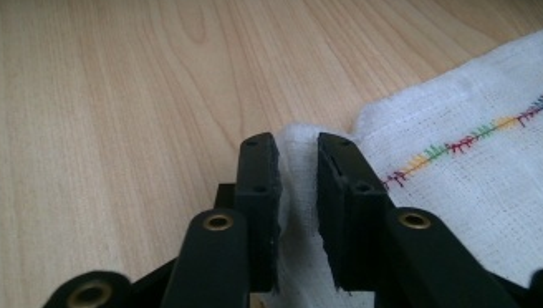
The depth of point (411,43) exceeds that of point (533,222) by three centimetres.
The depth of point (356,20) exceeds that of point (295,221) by six centimetres.
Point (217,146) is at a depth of twelve centimetres.
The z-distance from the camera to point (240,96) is thirteen centimetres.
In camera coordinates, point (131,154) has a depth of eleven centimetres.
